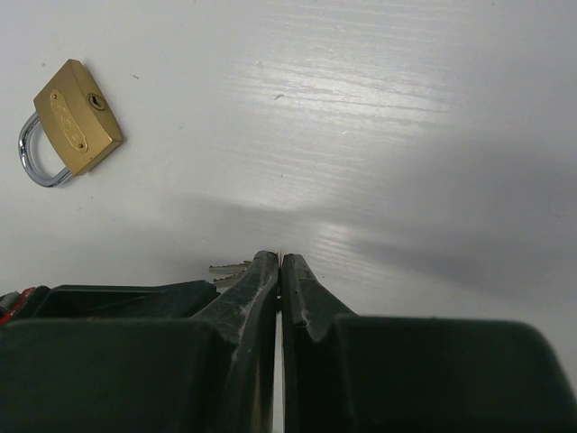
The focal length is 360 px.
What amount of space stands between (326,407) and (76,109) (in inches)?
10.57

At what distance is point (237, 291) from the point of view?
0.313 ft

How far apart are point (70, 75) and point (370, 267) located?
239 millimetres

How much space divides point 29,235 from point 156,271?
0.142 metres

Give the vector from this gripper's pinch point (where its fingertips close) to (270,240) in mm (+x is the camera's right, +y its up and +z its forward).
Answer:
(-8, 1, 79)

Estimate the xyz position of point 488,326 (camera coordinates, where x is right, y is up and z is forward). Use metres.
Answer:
(0.020, -0.011, 0.034)

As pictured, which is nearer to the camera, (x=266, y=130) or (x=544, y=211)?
(x=544, y=211)

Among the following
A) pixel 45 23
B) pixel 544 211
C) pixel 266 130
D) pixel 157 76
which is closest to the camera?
pixel 544 211

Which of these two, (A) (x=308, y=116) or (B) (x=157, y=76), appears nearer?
(A) (x=308, y=116)

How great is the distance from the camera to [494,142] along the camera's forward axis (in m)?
0.174

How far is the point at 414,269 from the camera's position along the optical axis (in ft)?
0.653

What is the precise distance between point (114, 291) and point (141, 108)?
0.138 meters

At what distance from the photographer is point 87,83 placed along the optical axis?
246 mm

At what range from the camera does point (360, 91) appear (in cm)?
19.2

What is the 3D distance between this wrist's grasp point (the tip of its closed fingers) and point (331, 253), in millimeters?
73

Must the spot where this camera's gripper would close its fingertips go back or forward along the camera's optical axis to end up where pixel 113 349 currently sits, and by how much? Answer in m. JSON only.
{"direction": "back", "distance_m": 0.117}

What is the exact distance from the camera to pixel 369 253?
0.207 metres

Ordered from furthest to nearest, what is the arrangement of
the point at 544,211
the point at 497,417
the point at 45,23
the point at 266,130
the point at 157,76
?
the point at 45,23, the point at 157,76, the point at 266,130, the point at 544,211, the point at 497,417

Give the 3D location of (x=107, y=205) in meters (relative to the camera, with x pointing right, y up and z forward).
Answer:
(-0.139, 0.007, 0.273)

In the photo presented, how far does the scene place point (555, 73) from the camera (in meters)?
0.160

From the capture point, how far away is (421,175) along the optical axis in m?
0.189

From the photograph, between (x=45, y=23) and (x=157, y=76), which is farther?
(x=45, y=23)

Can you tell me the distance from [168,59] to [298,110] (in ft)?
0.319

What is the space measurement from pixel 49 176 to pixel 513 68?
0.331 metres

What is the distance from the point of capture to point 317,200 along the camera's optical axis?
0.212 m

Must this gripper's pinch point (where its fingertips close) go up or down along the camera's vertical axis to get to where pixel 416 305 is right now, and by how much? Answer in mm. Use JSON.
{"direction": "down", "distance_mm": 34}

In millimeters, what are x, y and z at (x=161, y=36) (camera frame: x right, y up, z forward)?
(-81, 115, 228)
